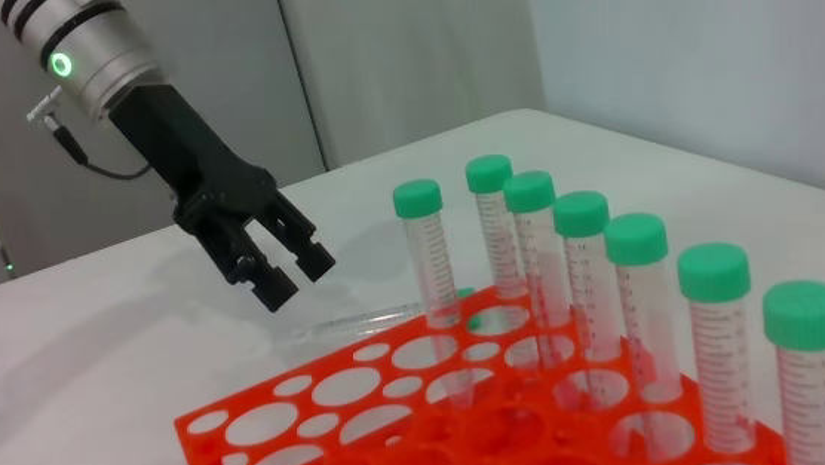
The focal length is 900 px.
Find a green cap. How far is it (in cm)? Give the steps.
Pixel: (804, 312)
Edge pixels: (804, 281), (804, 351)
Span in the image = 351 - 281 = 70 px
True span ≈ 2.1 cm
Depth = focal length * true span / span in the image = 900 * 2.1 / 70 = 27.0 cm
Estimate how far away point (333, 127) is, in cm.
201.8
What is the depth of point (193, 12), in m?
1.955
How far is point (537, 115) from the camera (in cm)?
92.0
